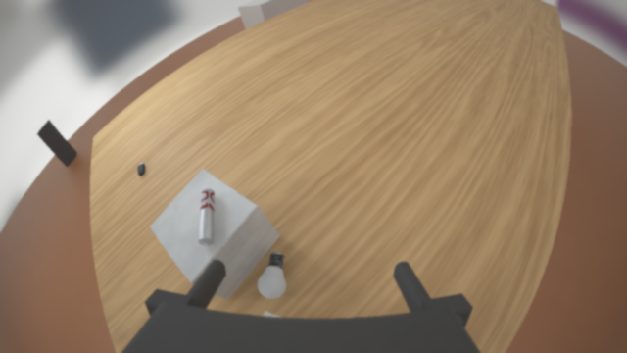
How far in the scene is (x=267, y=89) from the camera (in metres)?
0.38

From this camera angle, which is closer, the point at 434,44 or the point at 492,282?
the point at 492,282

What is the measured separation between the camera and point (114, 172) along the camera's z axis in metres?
0.35

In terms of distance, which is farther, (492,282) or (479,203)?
(479,203)

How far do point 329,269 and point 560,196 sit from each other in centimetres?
24.4

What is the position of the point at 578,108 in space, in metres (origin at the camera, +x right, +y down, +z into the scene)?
(1.823, -0.468, 0.949)

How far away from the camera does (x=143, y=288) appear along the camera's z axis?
0.20 meters

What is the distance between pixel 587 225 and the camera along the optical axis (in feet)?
1.90

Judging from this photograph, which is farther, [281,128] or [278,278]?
[281,128]

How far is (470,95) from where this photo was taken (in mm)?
275

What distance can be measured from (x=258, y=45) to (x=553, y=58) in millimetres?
691

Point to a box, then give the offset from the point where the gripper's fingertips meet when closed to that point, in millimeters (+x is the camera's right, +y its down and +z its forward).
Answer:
(231,232), offset (-54, -13, 35)

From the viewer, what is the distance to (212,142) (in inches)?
12.56

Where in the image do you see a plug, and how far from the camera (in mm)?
(141, 169), 312 mm

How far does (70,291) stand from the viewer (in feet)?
2.94

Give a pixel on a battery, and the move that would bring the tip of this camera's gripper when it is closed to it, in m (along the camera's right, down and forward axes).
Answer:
(207, 218), offset (-0.072, -0.023, 0.035)

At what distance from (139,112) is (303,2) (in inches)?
71.45

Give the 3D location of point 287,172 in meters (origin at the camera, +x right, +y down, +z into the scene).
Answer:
(-0.027, -0.005, 0.255)

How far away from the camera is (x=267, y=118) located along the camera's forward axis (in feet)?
1.06

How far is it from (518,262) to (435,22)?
0.55m

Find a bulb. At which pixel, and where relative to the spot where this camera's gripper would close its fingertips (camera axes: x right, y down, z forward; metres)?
[272,277], offset (-0.027, 0.022, 0.041)
